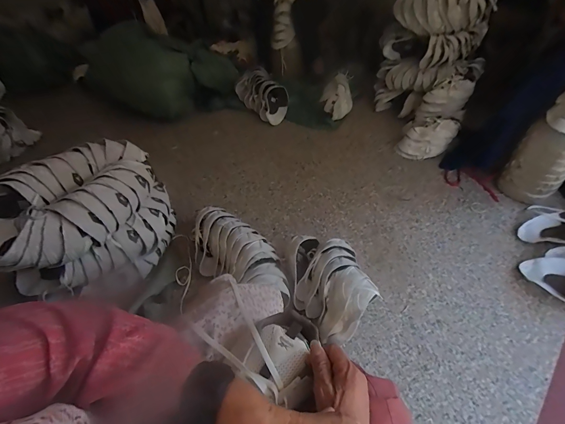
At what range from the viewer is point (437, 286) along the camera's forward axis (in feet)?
3.145

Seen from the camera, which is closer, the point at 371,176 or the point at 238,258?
the point at 238,258

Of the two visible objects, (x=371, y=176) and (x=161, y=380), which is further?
(x=371, y=176)

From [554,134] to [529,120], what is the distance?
19.5cm

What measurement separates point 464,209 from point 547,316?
1.430 ft

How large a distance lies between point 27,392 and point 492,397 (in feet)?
3.121

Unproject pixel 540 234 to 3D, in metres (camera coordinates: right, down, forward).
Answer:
(0.915, 0.081, 1.062)

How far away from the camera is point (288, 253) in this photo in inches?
37.90

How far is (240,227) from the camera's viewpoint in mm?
1000

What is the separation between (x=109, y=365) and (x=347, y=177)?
3.866 feet

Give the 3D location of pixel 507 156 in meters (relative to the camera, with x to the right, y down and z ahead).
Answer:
(0.918, -0.228, 1.220)

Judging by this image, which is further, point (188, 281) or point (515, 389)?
point (188, 281)

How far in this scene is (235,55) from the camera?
2.062 m

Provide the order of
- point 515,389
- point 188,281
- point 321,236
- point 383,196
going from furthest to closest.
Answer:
point 383,196 > point 321,236 > point 188,281 > point 515,389

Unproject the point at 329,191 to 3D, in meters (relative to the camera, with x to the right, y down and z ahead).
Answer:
(0.199, -0.089, 1.276)

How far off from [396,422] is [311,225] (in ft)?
2.619

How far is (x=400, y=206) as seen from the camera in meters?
1.197

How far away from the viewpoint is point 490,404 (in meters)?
0.742

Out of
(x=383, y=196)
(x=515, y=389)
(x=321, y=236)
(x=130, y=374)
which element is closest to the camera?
(x=130, y=374)

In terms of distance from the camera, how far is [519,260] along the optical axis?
3.320 ft

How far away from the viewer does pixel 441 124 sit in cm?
134.8

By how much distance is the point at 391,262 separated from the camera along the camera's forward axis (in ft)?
3.383

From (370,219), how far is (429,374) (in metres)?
0.551
